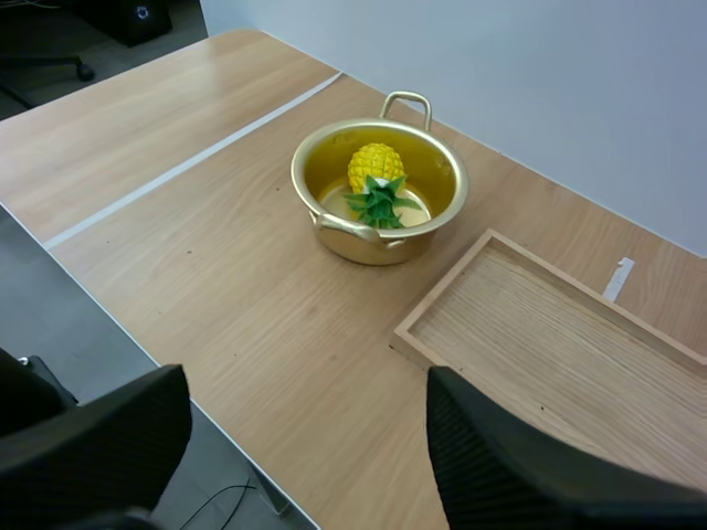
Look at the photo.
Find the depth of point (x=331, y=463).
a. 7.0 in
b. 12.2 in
b
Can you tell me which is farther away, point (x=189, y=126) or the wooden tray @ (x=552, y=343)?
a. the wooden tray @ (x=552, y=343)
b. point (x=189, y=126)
b
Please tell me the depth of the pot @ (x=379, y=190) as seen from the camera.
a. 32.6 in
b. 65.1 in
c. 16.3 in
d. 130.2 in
c
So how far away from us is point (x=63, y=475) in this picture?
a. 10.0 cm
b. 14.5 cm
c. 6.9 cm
c
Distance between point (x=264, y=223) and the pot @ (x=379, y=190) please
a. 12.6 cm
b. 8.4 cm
a
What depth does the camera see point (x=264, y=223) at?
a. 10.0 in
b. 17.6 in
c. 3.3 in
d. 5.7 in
b
